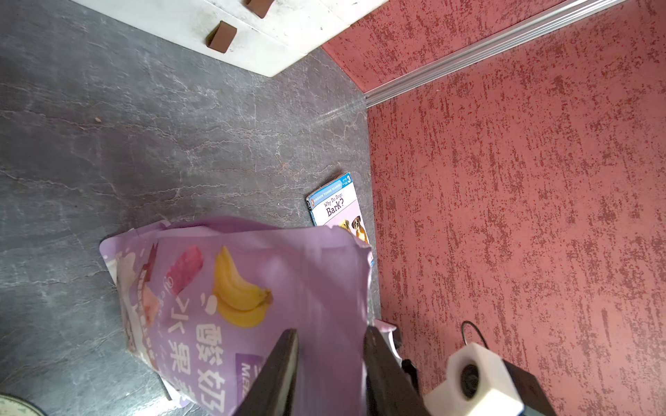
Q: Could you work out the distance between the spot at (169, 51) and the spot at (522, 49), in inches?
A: 29.2 inches
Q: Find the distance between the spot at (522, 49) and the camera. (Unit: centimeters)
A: 56.6 centimeters
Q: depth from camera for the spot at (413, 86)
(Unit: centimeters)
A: 70.8 centimeters
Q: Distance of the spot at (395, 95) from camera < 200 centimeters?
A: yes
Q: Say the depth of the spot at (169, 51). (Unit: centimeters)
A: 26.8 centimeters
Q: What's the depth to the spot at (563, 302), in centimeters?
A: 48.7 centimeters
